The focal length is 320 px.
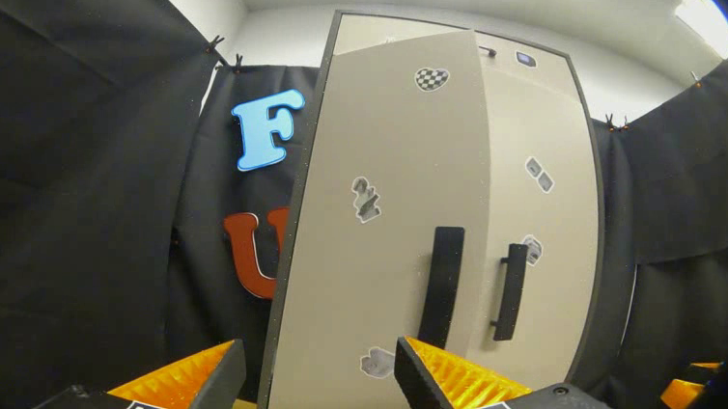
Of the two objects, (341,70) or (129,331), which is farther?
(129,331)

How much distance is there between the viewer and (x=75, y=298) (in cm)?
46.8

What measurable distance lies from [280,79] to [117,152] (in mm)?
676

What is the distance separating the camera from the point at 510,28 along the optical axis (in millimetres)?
1578

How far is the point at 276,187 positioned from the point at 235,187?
14.9cm

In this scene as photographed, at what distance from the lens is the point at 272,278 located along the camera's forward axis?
2.858 feet

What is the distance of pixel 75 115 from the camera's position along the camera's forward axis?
0.46 meters

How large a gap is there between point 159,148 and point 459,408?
1.00 m

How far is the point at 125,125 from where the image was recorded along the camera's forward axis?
2.069 feet

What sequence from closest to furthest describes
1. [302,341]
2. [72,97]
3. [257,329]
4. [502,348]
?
[502,348]
[302,341]
[72,97]
[257,329]

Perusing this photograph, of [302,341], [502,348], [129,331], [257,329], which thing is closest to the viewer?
[502,348]

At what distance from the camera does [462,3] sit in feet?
5.11

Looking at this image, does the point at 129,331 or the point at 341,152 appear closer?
the point at 341,152

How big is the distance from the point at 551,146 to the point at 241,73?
114.5cm

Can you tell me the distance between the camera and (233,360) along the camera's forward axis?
0.388 ft

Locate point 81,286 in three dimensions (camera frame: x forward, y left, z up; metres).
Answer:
(0.491, 0.681, -0.234)

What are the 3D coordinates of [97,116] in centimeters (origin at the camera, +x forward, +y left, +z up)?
(52.8, 65.8, 26.1)

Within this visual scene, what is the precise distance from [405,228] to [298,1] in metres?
2.11

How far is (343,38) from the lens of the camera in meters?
0.51

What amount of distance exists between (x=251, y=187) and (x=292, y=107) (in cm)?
35.3

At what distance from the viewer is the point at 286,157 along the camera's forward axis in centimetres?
96.5

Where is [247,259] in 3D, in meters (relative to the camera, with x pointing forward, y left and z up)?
(0.887, 0.355, -0.192)

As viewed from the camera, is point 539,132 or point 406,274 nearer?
point 406,274
